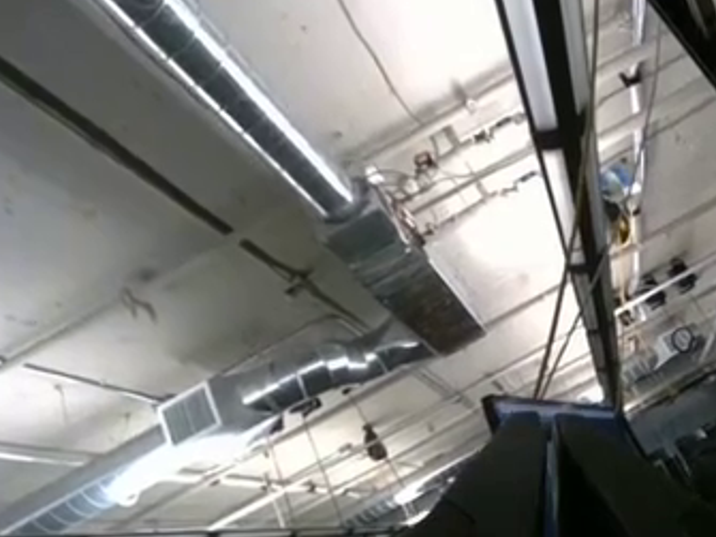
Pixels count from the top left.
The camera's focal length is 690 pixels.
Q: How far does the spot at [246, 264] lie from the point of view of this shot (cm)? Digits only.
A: 333.7
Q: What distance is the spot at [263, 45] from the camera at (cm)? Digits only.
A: 237.6
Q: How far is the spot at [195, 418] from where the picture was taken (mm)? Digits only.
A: 3723
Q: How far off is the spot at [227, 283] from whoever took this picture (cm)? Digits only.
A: 338.9
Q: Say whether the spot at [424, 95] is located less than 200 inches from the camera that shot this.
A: Yes.
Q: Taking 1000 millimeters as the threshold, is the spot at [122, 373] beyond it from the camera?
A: Yes.
